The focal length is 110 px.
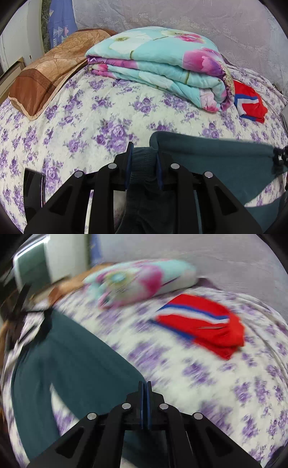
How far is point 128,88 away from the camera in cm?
26.4

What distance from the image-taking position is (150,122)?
212 millimetres

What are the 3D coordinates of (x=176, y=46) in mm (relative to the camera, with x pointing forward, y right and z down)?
(228, 83, -181)

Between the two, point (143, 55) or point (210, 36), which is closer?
point (143, 55)

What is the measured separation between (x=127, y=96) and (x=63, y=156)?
18.5 cm

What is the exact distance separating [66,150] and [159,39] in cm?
35.9

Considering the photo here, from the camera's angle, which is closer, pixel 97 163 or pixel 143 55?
pixel 97 163

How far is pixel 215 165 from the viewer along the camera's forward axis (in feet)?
0.450

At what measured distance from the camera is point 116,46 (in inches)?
9.88

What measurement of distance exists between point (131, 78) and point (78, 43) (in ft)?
1.040

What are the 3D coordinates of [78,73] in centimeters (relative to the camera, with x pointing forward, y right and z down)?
(28.5, -20.3, -13.9)

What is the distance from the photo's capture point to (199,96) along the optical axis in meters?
0.229

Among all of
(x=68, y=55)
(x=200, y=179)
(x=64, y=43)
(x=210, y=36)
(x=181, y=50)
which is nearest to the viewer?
(x=200, y=179)

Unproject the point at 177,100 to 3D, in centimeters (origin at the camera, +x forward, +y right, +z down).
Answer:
(25.5, 8.3, -4.3)

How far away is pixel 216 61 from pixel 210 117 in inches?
5.45

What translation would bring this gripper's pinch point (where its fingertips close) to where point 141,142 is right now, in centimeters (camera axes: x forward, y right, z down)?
(5.5, -0.3, 0.6)

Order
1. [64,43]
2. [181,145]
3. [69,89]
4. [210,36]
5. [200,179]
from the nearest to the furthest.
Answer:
[200,179] < [181,145] < [69,89] < [64,43] < [210,36]

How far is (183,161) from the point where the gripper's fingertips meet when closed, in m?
0.067

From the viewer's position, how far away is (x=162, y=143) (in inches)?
5.59

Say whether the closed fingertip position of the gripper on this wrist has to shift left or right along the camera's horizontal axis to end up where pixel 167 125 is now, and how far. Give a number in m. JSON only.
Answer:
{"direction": "right", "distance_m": 0.047}

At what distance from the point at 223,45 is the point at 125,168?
27.25 inches

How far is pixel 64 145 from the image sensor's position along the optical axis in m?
0.162

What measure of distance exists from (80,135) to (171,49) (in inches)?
10.46

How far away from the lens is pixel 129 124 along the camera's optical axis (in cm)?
20.5

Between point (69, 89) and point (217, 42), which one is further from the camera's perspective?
point (217, 42)

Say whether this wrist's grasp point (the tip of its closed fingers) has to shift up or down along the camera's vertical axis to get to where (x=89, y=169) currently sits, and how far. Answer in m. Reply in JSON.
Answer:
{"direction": "down", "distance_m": 0.046}

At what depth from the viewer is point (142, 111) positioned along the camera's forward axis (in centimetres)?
22.5
